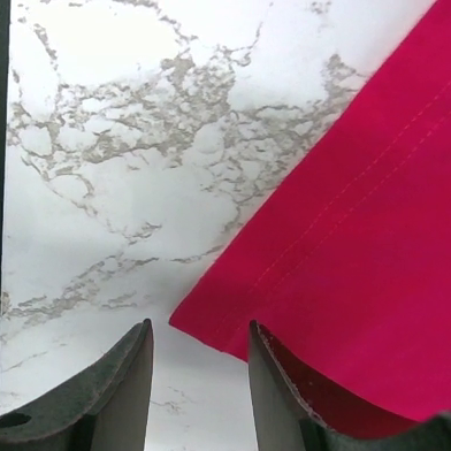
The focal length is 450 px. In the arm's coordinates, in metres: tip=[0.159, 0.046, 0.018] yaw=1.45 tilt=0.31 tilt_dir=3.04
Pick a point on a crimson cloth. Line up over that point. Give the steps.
Crimson cloth: pixel (406, 261)
Going straight down, the gripper lands at: (198, 315)
Error right in the image ≈ 0.069 m
Error up in the image ≈ 0.023 m
Image right, in the arm's axes = (cos(yaw), sin(yaw)) = (cos(1.45), sin(1.45)) = (0.121, 0.993)
Image up, in the arm's axes = (-sin(yaw), cos(yaw)) = (-0.993, 0.121)
Move = error right × image right + error up × image up = 0.069 × (0.121, 0.993) + 0.023 × (-0.993, 0.121) = (-0.014, 0.071) m
Target = tip + move = (0.159, 0.046) + (-0.014, 0.071) = (0.145, 0.117) m
Distance to move = √((-0.014)² + 0.071²) = 0.072 m
Lined up to begin with (within 0.02 m)? 0.072 ≥ 0.02, so no
